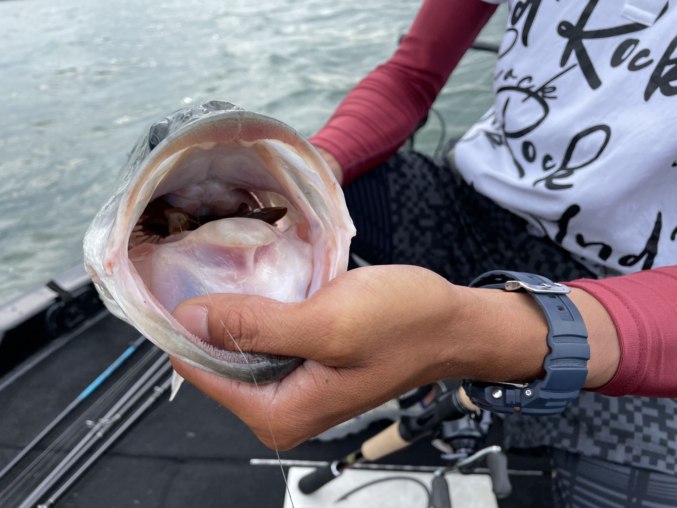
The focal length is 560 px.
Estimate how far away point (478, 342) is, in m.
0.264
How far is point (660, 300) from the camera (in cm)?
29.0
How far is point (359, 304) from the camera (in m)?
0.229
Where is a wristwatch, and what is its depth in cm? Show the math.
Pixel: (554, 362)
Endpoints: (533, 414), (547, 278)
Apparent size = sqrt((547 - 533)^2 + (414 - 278)^2) = 137 px
Real size: about 6.7 cm
Distance from the camera = focal length * real size / apparent size = 560 * 6.7 / 137 = 27.4 cm
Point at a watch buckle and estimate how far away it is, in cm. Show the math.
Pixel: (538, 287)
Endpoints: (505, 285), (571, 290)
Apparent size = sqrt((571 - 505)^2 + (290 - 285)^2) = 66 px
Real size: about 3.3 cm
Distance from the camera = focal length * real size / apparent size = 560 * 3.3 / 66 = 28.0 cm
